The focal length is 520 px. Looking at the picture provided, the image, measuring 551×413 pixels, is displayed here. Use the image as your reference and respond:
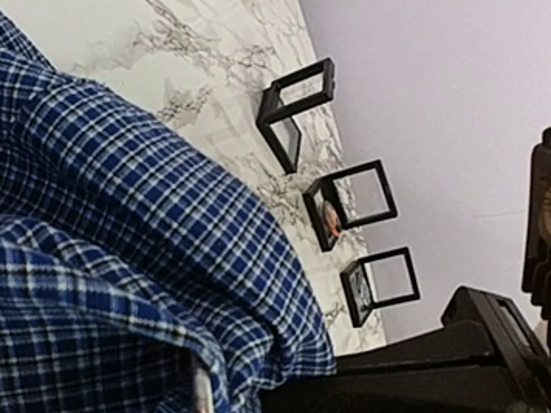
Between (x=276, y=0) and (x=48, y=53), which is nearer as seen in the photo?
(x=48, y=53)

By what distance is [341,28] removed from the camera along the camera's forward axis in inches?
31.97

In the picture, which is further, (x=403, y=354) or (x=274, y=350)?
(x=403, y=354)

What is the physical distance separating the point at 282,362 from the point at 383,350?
4.1cm

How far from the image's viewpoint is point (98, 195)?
0.434 ft

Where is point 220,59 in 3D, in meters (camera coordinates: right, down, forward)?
(-0.049, -0.136, 0.470)

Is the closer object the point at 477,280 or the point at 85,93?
the point at 85,93

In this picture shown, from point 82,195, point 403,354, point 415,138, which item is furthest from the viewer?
point 415,138

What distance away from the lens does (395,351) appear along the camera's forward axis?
163 millimetres

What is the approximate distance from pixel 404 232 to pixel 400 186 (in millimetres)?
69

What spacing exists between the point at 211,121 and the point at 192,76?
40 millimetres

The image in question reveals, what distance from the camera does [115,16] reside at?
1.104ft

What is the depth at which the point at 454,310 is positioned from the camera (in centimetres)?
19.9

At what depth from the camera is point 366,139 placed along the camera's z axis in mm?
792

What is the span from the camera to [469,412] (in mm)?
138

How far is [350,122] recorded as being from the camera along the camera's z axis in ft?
2.63

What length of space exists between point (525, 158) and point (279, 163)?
39.4 centimetres

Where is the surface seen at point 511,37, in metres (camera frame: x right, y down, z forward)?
(0.355, -0.251, 0.702)

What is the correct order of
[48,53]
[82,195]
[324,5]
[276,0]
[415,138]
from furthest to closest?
[324,5] > [415,138] > [276,0] > [48,53] > [82,195]

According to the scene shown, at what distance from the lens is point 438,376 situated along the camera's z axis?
15.1cm

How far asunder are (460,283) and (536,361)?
592 mm

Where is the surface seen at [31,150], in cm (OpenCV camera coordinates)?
(-7.0, -1.7, 13.9)

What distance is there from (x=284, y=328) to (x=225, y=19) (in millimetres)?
435
